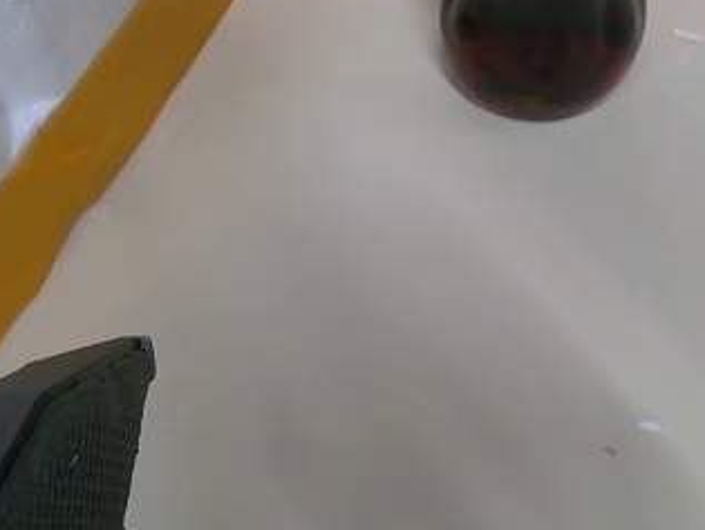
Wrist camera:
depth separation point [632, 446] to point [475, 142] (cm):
5.3
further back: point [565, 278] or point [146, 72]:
point [146, 72]
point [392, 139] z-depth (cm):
25.0
